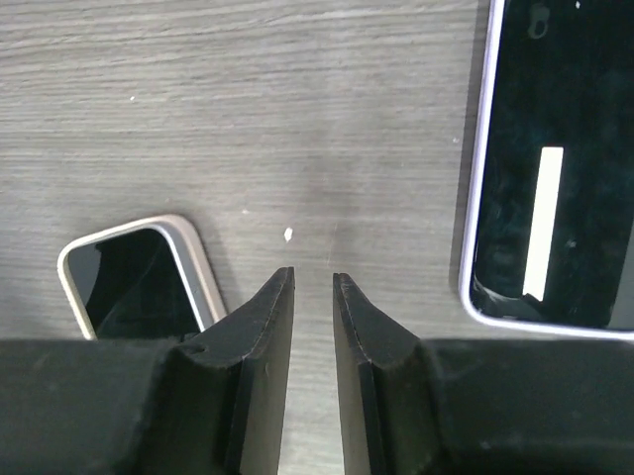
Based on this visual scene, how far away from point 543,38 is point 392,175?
0.071 m

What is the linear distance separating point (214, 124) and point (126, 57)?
0.051 metres

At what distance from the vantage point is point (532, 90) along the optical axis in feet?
0.450

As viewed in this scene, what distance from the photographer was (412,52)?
15.2cm

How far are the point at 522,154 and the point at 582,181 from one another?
0.93 inches

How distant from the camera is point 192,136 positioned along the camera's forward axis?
17.6 cm

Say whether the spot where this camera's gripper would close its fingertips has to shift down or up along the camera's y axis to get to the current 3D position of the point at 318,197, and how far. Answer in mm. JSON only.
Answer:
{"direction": "up", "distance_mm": 35}

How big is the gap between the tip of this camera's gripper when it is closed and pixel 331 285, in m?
0.031

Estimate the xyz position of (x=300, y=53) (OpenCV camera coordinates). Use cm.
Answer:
(-0.7, -7.6, 16.0)

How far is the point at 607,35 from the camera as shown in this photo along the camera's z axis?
0.130m

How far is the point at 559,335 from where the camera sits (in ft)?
0.536

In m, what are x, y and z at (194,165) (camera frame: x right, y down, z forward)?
(-0.057, -0.033, 0.179)

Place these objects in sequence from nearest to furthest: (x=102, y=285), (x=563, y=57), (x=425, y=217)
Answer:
(x=563, y=57) → (x=425, y=217) → (x=102, y=285)

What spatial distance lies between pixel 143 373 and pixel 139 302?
0.168 metres

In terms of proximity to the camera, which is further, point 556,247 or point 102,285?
point 102,285

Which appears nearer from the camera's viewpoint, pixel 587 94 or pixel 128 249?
pixel 587 94

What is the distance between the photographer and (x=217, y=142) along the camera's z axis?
6.88 inches

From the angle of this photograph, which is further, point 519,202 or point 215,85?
point 215,85

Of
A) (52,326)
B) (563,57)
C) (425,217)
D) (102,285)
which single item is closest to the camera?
(563,57)

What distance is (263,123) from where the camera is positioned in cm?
16.9

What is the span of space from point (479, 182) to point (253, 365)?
0.119m

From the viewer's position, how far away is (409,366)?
0.040m

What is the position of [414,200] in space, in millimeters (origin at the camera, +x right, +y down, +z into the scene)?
(41, -16, 164)

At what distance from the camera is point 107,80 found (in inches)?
7.02

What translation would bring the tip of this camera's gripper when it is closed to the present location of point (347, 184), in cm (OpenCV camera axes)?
(1.5, -4.1, 1.9)

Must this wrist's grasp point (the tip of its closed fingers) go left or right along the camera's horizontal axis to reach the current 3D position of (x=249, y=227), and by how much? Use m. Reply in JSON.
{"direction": "left", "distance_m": 0.029}

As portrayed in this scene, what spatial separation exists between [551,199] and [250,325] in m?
0.121
